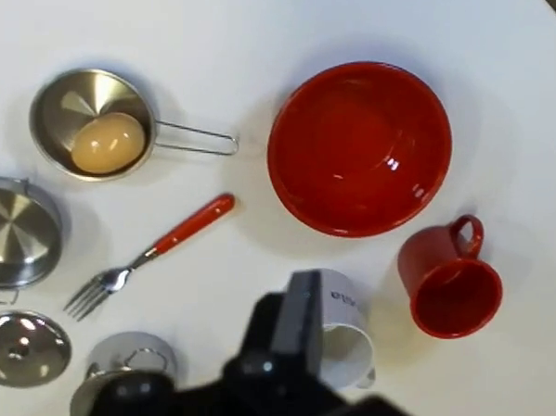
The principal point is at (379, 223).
Give the position of the lid in the camera frame (x right, y down, z forward), in centimetres.
(-35.2, 12.3, 66.8)
Give me the signed offset of the egg from the camera along each of the axes x right, y down, z forward, in centimetres.
(-22.2, -6.5, 56.2)
